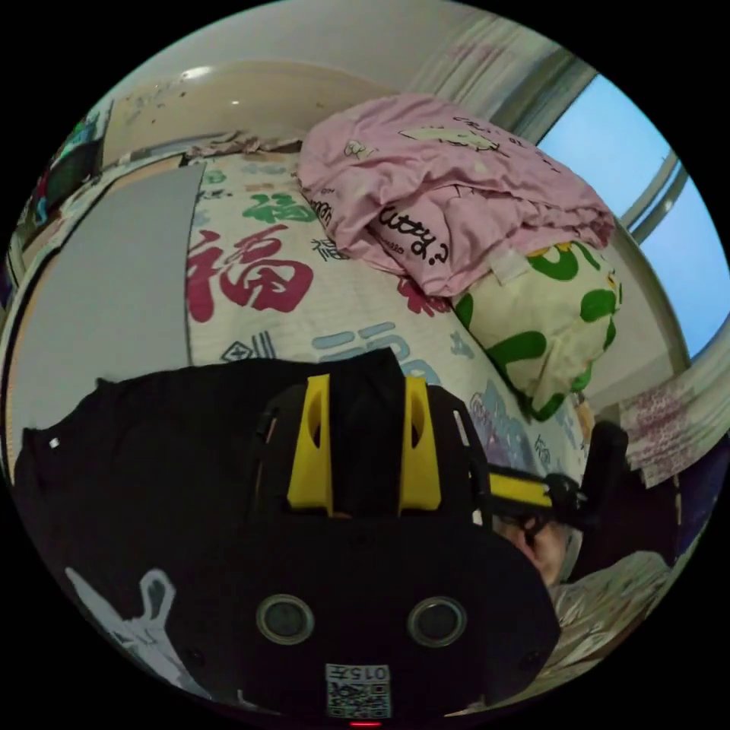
Q: the camera and the crumpled pink cloth at column 448, row 205 less than 53 centimeters apart?
A: Yep
Q: I'd like to know which is nearer the camera: the point at column 236, row 273 or the point at column 522, row 293.
A: The point at column 236, row 273
Q: Estimate how far from the lens the point at column 471, row 391 is.
A: 33.1 centimeters
